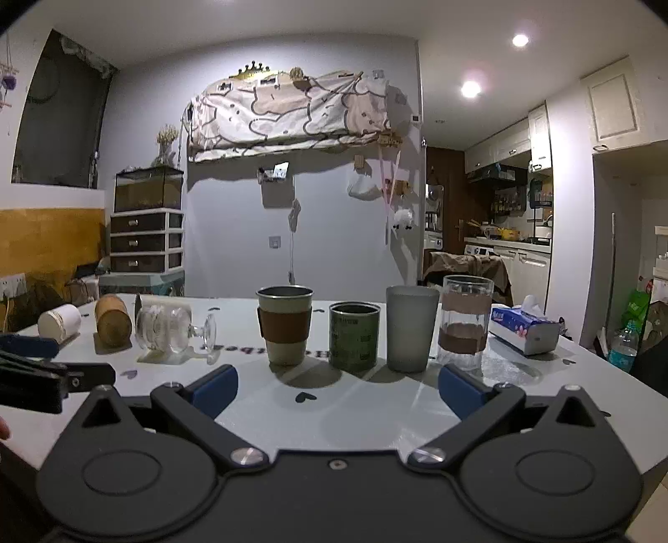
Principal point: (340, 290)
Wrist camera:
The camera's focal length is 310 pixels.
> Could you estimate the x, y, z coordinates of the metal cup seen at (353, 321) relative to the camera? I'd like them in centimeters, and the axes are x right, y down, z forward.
(1.7, 4.2, 41.1)
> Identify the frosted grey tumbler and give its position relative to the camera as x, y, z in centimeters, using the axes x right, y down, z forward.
(9.1, 2.1, 39.2)
